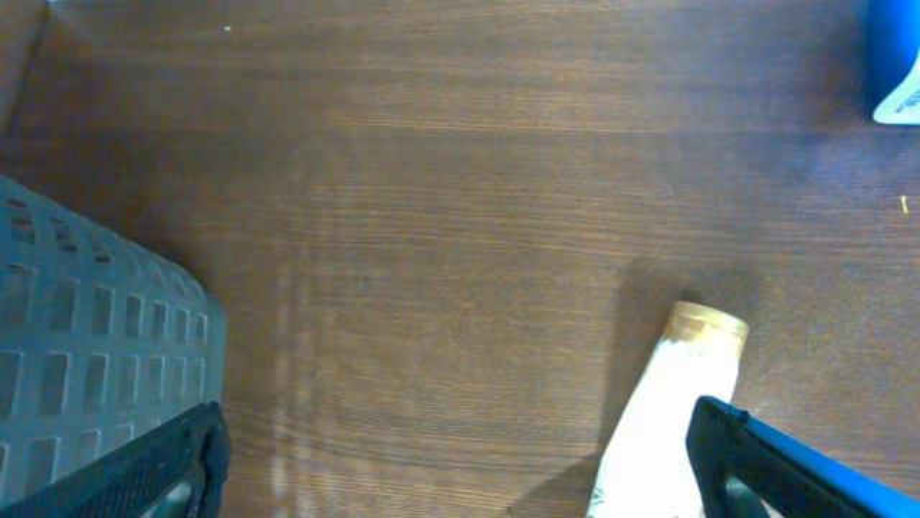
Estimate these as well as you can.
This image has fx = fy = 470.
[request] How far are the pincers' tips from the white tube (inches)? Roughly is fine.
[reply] 10
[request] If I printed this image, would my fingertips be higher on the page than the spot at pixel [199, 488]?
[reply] yes
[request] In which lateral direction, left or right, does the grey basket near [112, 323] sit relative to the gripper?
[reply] left
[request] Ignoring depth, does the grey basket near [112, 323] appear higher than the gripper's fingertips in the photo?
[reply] yes
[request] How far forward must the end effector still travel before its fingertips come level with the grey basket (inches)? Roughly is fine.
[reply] 5
